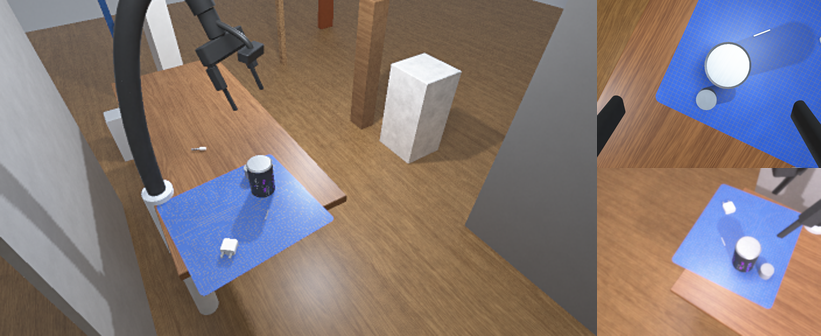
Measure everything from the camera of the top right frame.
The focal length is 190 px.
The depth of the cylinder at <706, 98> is 38.2 cm.
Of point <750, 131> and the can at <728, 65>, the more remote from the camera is point <750, 131>.
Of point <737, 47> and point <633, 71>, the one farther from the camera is point <633, 71>.
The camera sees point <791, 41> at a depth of 40.0 cm.
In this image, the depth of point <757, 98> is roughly 41.5 cm.
